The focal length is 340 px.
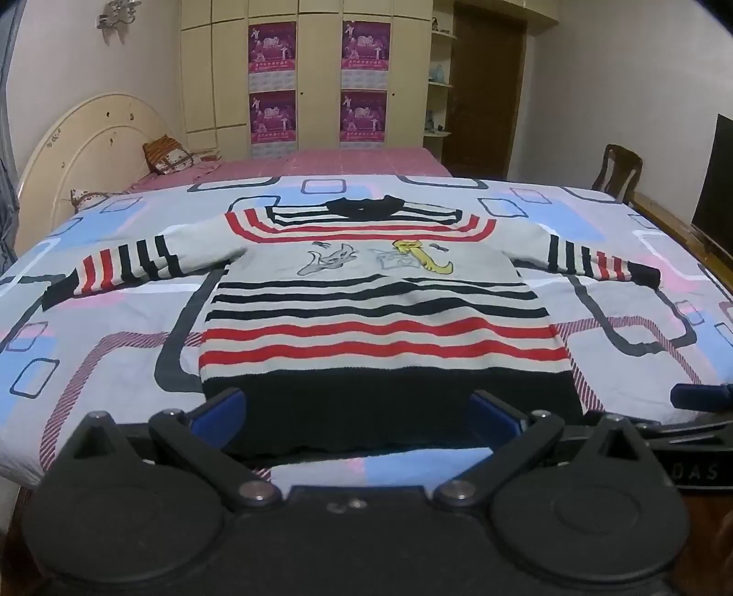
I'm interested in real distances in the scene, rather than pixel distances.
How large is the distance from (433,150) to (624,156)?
1.854m

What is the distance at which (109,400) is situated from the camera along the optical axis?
0.899 feet

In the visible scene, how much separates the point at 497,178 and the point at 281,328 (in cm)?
373.5

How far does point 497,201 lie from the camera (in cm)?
76.0

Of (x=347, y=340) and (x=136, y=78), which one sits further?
(x=136, y=78)

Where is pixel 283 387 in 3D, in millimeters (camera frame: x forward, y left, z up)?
(306, 71, -69)

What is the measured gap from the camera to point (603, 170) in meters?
1.955

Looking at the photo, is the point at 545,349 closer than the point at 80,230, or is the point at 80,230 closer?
the point at 545,349

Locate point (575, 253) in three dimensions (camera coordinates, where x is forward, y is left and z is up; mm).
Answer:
(553, -414, 113)

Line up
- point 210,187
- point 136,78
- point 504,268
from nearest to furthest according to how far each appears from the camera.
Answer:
1. point 504,268
2. point 210,187
3. point 136,78

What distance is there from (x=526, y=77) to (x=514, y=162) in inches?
39.99

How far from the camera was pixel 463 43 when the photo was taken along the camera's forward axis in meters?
2.402

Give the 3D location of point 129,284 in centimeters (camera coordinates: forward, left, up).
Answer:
(43.2, 35.2, 4.3)

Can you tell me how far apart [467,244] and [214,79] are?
2754mm

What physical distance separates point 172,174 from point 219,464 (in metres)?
2.261

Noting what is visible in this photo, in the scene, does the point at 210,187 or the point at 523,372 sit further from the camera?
the point at 210,187

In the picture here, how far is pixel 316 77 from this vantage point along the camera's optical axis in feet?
7.399

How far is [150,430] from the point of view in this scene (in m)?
0.080

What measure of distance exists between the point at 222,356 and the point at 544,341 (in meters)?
0.356

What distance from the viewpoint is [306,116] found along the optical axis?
8.078 feet

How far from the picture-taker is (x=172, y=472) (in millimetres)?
60

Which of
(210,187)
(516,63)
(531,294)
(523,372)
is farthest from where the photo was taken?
(516,63)

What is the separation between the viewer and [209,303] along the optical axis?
409mm
